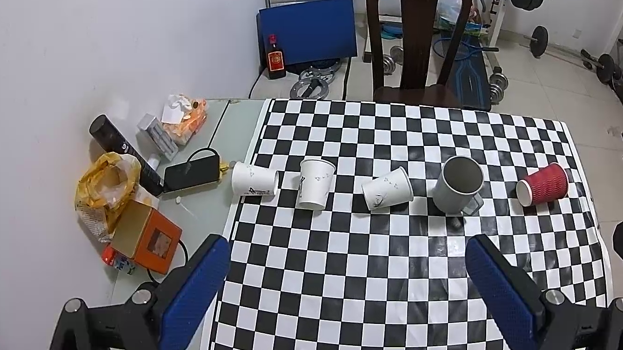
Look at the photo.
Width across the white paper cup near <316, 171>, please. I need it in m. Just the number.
0.061
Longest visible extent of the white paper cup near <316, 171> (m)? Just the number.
0.100
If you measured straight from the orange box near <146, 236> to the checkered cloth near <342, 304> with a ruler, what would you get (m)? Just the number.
0.384
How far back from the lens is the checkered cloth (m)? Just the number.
0.454
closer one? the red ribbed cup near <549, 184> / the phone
red ribbed cup
